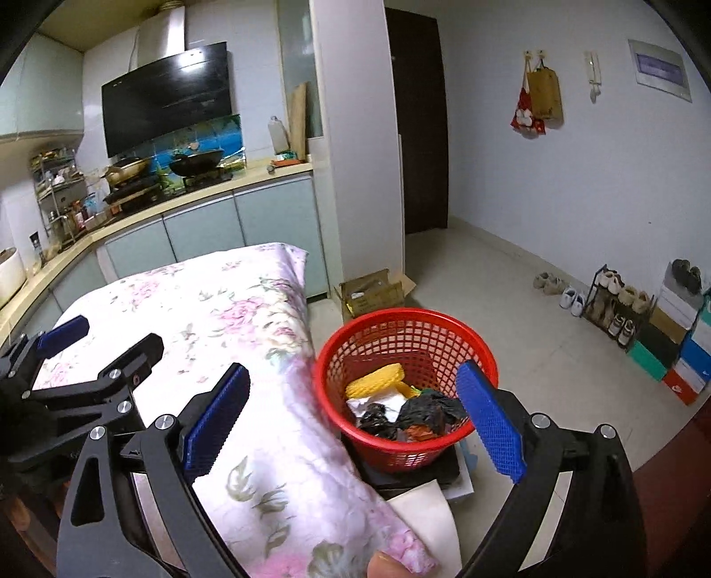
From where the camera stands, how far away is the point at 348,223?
111.5 centimetres

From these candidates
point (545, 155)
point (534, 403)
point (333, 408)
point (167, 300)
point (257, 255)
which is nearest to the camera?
point (333, 408)

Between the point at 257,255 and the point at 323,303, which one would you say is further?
the point at 323,303

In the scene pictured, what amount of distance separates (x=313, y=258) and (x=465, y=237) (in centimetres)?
143.5

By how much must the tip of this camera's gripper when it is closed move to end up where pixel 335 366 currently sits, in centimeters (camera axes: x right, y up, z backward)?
(-2.2, -5.6, -20.2)

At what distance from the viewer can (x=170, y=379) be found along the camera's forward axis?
0.880ft

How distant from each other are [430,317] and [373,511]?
0.25 m

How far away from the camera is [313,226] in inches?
52.77

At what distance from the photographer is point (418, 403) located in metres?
0.29

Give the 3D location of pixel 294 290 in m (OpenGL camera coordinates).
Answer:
(-0.100, 0.003, -0.464)

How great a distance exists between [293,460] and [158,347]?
138mm

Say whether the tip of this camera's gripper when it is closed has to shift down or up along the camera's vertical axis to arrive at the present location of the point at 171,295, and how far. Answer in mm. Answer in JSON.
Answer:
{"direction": "up", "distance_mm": 29}

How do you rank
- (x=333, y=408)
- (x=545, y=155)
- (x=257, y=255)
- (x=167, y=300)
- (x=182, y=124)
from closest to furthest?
(x=333, y=408), (x=167, y=300), (x=257, y=255), (x=182, y=124), (x=545, y=155)

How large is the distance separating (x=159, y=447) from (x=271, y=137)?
1.77m

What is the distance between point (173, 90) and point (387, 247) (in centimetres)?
154.3

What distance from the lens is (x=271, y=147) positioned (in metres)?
1.53

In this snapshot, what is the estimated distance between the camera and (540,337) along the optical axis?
1.13 m

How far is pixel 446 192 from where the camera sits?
7.397 feet

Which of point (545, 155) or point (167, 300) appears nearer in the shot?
point (167, 300)

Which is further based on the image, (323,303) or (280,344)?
(323,303)

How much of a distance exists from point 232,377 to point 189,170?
1434mm

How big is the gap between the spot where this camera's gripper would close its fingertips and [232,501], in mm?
164

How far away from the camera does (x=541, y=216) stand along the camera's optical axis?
151.0cm

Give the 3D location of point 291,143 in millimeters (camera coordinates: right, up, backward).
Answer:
(-323, 784, -1271)

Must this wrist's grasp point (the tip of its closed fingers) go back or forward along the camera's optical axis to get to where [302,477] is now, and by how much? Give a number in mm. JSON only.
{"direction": "forward", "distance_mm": 47}

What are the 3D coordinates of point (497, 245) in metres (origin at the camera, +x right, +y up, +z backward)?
(1.165, 0.372, -1.968)

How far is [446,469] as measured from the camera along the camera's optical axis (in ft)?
1.06
